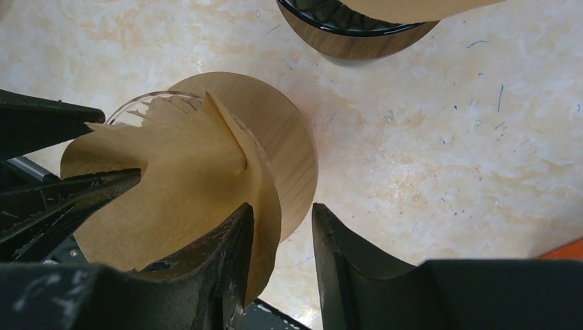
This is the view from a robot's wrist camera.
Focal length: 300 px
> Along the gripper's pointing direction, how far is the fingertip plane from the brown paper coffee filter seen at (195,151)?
2.0 cm
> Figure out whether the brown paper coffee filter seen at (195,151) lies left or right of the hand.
left
